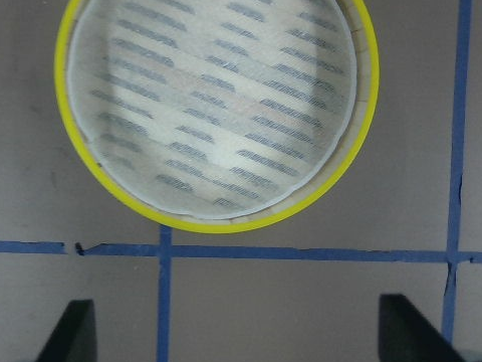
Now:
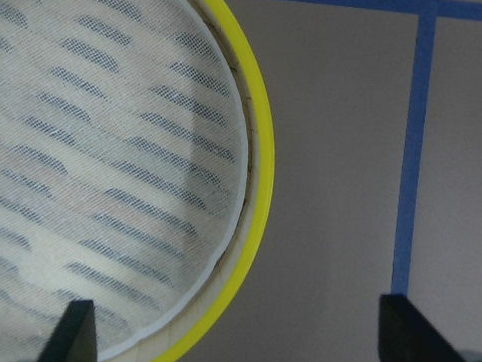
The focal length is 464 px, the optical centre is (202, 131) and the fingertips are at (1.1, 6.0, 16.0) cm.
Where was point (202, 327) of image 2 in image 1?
[331, 181]
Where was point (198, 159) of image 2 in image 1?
[320, 75]
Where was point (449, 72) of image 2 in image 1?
out of view
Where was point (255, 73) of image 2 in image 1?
[365, 13]
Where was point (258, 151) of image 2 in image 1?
[366, 64]
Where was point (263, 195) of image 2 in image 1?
[371, 93]
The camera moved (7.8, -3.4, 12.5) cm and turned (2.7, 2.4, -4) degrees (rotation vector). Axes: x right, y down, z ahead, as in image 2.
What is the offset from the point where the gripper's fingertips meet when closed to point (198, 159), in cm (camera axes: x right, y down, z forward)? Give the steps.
Match in image 1: (320, 75)
Lens distortion: small
With the camera's turn undone = (320, 75) rotated by (-2.7, -2.4, 4) degrees = (302, 105)
Parallax in x = 302 - 198 = 104 px
Pixels from centre = 302 - 202 = 100 px
Depth = (focal length × move right - pixels from centre × move ahead) / parallax = (464 × 7.8 - 100 × 12.5) / 104 = (3619.2 - 1250) / 104 = 2369.2 / 104 = 22.8 cm
Right of the camera = (x - centre x) × depth / focal length = (198 - 202) × 22.8 / 464 = -0.2 cm
Down from the camera = (y - centre y) × depth / focal length = (159 - 131) × 22.8 / 464 = 1.4 cm
From the fingertips = (right, down, depth) - fingertips = (-0.2, 1.4, 22.8) - (1.1, 6.0, 16.0) = (-1.3, -4.6, 6.8) cm
Between the fingers? no
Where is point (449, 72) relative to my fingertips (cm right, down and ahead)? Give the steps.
Match in image 1: out of view, so can't triangulate
Estimated depth ≈ 25.5 cm
Right of the camera = (x - centre x) × depth / focal length = (449 - 202) × 25.5 / 464 = 13.6 cm
Down from the camera = (y - centre y) × depth / focal length = (72 - 131) × 25.5 / 464 = -3.2 cm
From the fingertips = (right, down, depth) - fingertips = (13.6, -3.2, 25.5) - (1.1, 6.0, 16.0) = (12.5, -9.2, 9.5) cm
Between the fingers? no
